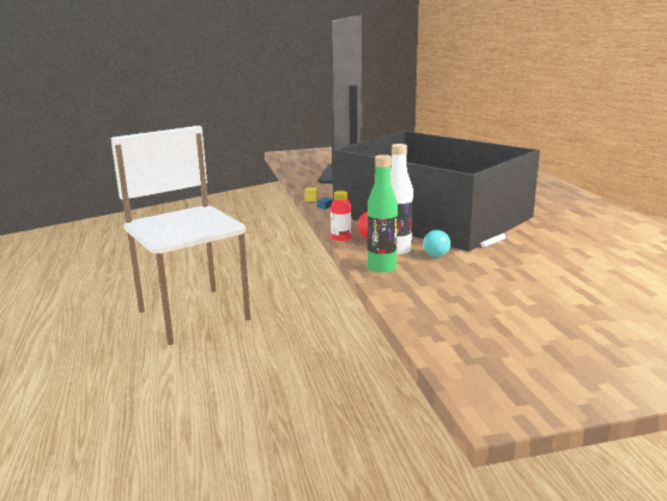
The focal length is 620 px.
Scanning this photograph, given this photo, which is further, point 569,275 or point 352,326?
point 352,326

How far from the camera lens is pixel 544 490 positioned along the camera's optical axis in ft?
6.187

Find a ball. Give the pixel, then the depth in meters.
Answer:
[436,243], 1.299 meters

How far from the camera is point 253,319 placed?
2.918 m

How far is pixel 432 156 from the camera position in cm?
170.3

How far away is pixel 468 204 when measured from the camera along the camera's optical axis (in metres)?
1.323

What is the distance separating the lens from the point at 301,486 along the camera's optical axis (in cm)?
191.3

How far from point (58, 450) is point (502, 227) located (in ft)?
5.337

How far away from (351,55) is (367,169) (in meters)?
0.557

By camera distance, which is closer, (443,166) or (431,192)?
(431,192)

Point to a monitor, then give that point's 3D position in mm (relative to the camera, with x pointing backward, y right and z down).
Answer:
(345, 85), at (-1787, 34, -473)

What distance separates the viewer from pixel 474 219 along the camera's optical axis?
52.83 inches

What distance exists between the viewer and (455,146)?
1645 millimetres

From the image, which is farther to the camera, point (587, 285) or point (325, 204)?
point (325, 204)

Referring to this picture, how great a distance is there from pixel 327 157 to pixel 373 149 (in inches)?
22.14

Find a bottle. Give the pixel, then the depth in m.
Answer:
[382,219], 1.221 m

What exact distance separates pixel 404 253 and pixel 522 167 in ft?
1.183

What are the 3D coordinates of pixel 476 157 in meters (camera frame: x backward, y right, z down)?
(-1.614, 0.367, -0.239)

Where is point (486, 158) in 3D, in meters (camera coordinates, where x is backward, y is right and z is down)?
(-1.594, 0.390, -0.233)

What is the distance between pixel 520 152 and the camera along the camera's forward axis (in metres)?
1.527
